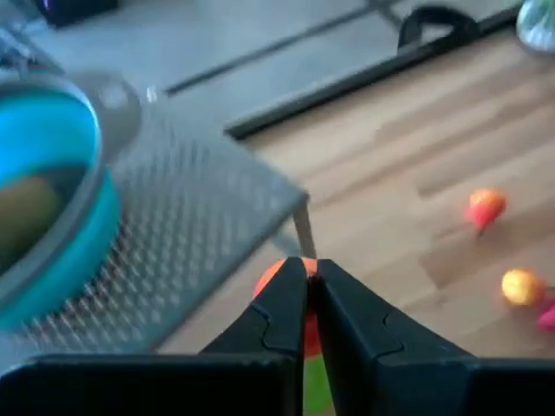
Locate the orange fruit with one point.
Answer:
(272, 275)

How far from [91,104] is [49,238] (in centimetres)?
9.5

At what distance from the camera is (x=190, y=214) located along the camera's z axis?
283 mm

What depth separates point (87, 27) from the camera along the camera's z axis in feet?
7.363

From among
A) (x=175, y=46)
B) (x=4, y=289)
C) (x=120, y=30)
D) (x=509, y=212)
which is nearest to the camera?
(x=4, y=289)

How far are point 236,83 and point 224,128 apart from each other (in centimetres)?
140.0

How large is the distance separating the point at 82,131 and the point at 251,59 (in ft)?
5.638

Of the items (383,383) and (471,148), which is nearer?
(383,383)

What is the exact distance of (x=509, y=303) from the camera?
34.5 cm

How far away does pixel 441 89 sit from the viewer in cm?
49.0

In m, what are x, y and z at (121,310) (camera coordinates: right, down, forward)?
(-0.106, 0.069, 0.251)

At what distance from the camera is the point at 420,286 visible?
0.366 metres

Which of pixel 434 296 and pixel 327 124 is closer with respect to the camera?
pixel 434 296

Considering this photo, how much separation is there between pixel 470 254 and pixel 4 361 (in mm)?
400

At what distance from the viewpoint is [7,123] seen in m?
0.289

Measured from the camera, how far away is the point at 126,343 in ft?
0.784

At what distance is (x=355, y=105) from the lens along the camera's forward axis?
1.635 feet

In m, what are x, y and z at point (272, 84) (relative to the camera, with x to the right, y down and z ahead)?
(-0.025, -0.573, 1.745)
